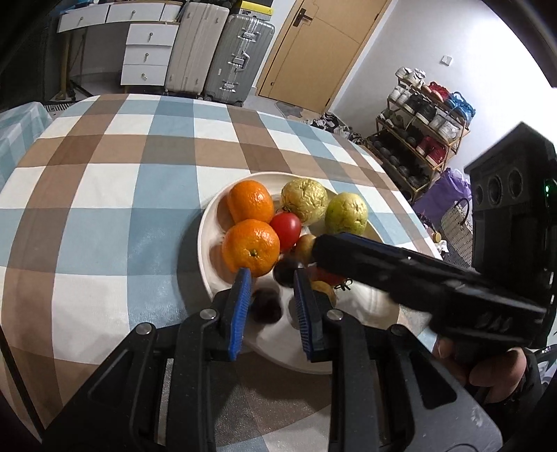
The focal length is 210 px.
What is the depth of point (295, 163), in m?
0.35
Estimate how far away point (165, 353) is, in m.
0.06
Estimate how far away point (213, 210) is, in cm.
18.6
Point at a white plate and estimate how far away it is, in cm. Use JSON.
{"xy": [277, 341], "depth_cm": 13.9}
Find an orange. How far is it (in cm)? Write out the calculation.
Location: (250, 243)
Edges: (223, 241), (279, 253)
Span in pixels = sqrt((279 - 223)^2 + (253 - 241)^2) = 57 px
Actual span: about 4.5 cm
Distance = focal length * actual span / span in pixels = 210 * 4.5 / 57 = 16.6 cm
